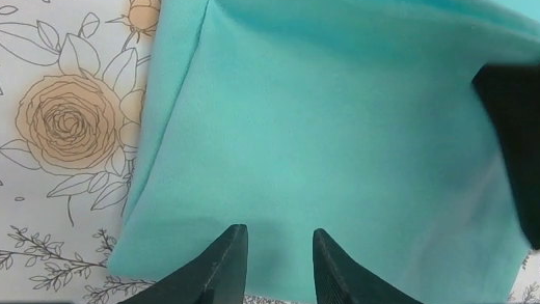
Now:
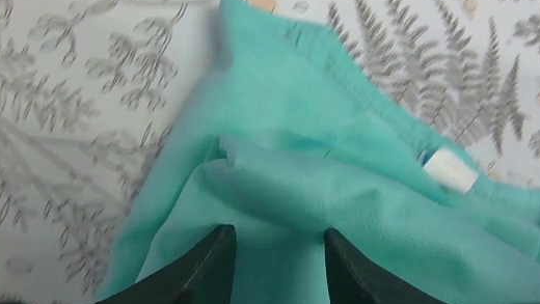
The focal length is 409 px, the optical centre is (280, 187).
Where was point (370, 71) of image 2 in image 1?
out of view
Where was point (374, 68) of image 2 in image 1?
out of view
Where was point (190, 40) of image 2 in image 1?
out of view
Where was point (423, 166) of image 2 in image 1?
out of view
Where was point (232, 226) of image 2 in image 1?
moved
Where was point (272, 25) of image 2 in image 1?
out of view
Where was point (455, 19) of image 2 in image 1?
out of view
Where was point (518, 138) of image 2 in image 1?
out of view
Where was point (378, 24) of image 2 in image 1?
out of view
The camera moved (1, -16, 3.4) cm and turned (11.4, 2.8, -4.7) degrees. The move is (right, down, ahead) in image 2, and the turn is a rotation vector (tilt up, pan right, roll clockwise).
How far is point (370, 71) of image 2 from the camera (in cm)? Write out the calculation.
Match in image 1: out of view, so can't triangulate
Depth ≈ 19.7 cm
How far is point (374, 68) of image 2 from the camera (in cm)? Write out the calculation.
Match in image 1: out of view, so can't triangulate
Depth ≈ 19.8 cm
